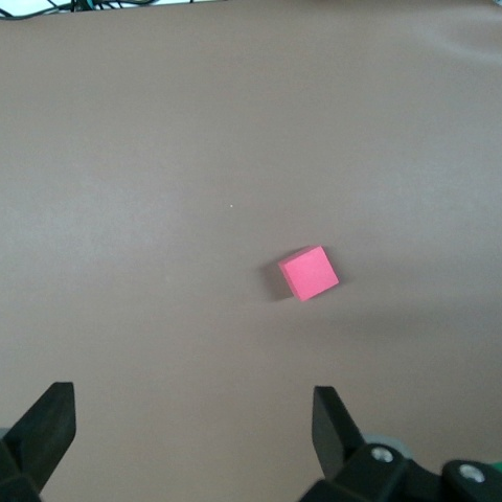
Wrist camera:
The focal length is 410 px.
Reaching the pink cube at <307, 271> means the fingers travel 0.134 m right, 0.004 m up and 0.409 m forward.
